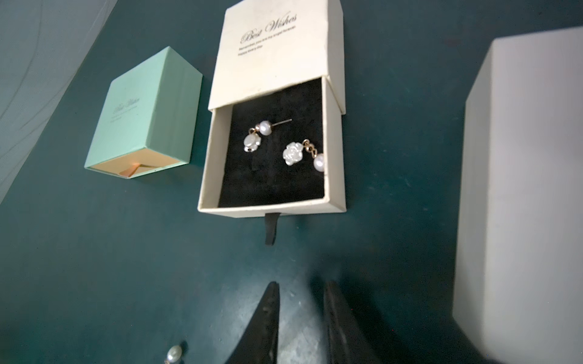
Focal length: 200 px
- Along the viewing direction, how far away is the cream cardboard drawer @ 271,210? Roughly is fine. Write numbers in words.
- ten centimetres
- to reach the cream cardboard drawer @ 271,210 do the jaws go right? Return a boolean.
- false
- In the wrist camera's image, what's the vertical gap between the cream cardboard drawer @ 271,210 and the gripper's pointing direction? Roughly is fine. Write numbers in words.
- three centimetres up
